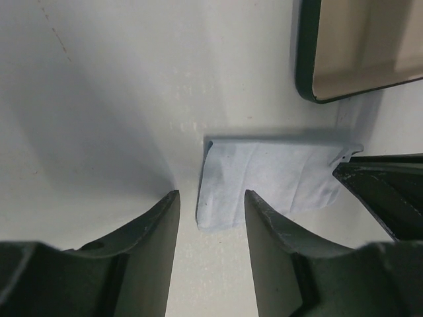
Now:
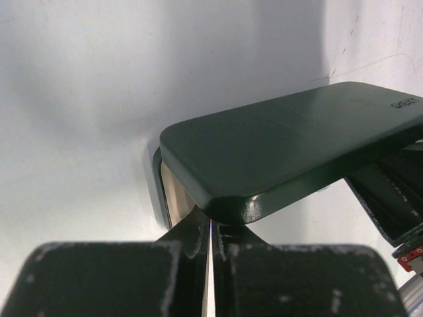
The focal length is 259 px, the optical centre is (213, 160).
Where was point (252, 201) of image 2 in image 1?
moved
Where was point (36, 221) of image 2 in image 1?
[200, 33]
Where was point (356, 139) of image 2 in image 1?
out of view
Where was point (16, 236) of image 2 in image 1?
[181, 44]
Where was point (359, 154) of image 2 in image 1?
moved
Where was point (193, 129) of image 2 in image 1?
moved
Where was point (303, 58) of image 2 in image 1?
out of view
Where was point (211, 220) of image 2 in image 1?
on the gripper
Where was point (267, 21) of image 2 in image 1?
out of view
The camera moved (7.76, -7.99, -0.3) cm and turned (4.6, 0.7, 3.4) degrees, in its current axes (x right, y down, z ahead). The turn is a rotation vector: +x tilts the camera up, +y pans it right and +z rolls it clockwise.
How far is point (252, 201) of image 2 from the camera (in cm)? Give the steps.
Same point in image 1: it moved, so can't triangulate
Depth ≈ 8.9 cm
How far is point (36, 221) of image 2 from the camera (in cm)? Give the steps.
Same point in image 1: (200, 33)
Lens distortion: small
Without the rotation = (200, 33) rotated by (-4.6, -0.7, -3.4) degrees = (191, 59)
Parallax in y = 59 − 221 = -162 px
Pixels from centre = 59 − 160 = -101 px
Depth = (focal length × move down − pixels from centre × move ahead) / parallax = (259 × (-7.99) − (-101) × (-0.3)) / (-162) = (-2069.41 − 30.3) / (-162) = -2099.71 / (-162) = 13.0 cm
